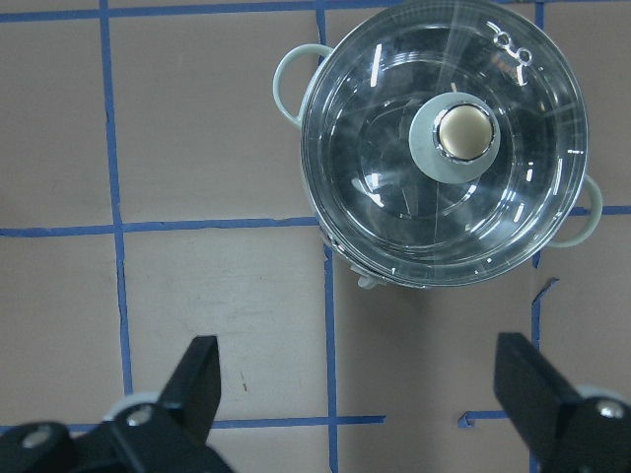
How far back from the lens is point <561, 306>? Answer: Depth: 20.9 in.
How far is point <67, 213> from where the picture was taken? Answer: 20.6 in or so.
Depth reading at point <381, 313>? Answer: Around 21.0 in.
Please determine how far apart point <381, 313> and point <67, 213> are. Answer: Estimated: 14.8 in.
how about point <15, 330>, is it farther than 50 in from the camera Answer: no
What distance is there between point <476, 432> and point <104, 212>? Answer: Somewhere around 19.8 in.
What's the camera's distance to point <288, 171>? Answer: Somewhere near 20.5 in.
